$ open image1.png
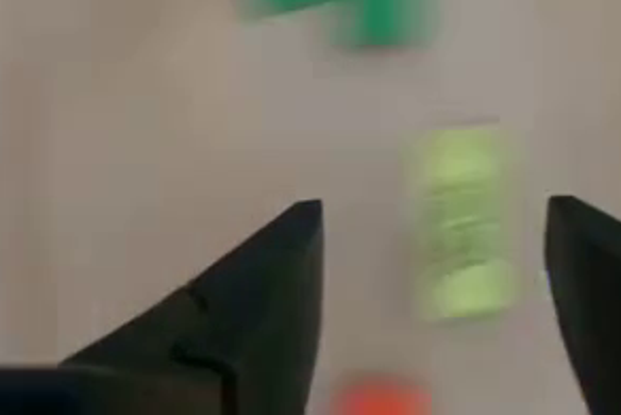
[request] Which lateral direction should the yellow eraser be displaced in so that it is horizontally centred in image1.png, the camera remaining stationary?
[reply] left
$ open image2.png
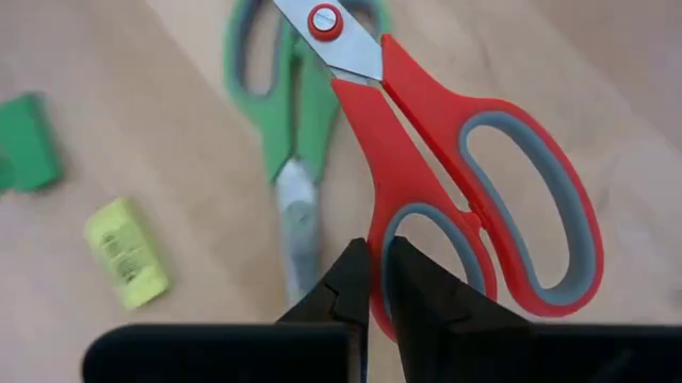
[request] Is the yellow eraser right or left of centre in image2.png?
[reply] left
